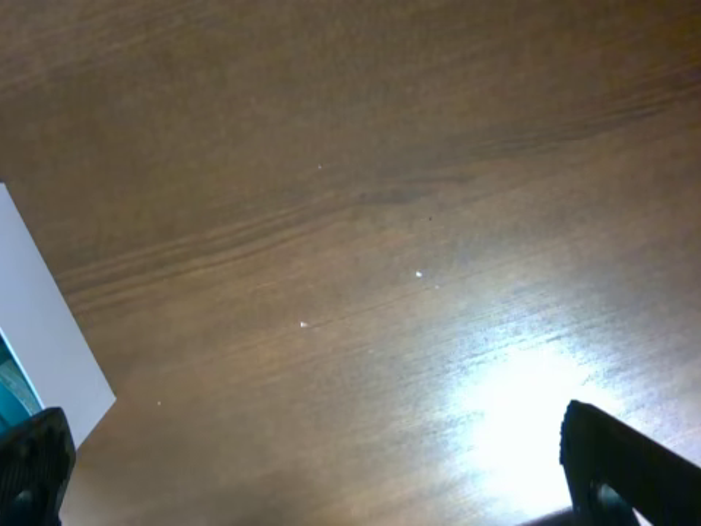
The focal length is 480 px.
Next: the spot at pixel (108,94) or the spot at pixel (549,393), which is closer to the camera? Tell me briefly. Going with the spot at pixel (108,94).
Depth check: is the spot at pixel (34,76) in front of the spot at pixel (551,224) from the camera's point of view? yes
In this picture, how far from the camera is the spot at pixel (171,281), in centimeters? Tell me briefly. 35.9 centimeters, roughly.
Do you think the spot at pixel (92,200) or the spot at pixel (78,437) is closer to the camera? Tell me briefly. the spot at pixel (78,437)
What distance is there between the spot at pixel (549,393) and the spot at pixel (171,281), in centimeters? Tell me briefly. 33.1 centimeters
